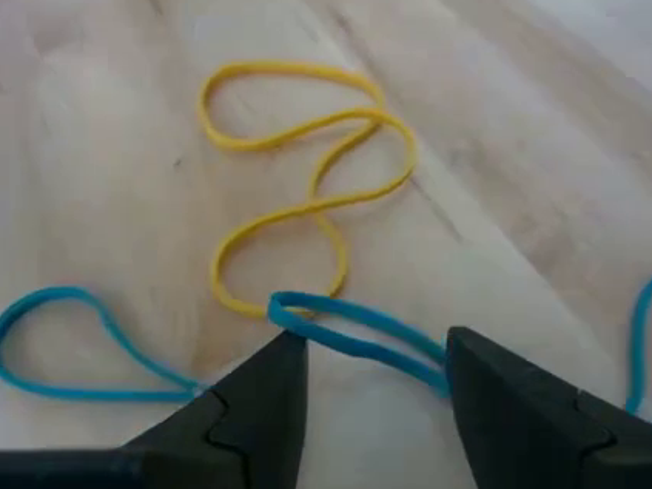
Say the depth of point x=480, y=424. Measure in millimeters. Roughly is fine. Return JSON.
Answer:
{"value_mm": 86}
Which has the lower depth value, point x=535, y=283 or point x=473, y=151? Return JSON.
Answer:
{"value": "point x=535, y=283"}
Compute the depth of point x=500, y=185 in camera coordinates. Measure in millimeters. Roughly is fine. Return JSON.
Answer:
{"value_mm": 139}
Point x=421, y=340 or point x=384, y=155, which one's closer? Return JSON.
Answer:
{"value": "point x=421, y=340"}
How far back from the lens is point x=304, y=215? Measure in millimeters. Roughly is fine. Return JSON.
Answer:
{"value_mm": 136}
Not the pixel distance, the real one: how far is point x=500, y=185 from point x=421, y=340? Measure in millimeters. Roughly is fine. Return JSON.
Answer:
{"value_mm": 52}
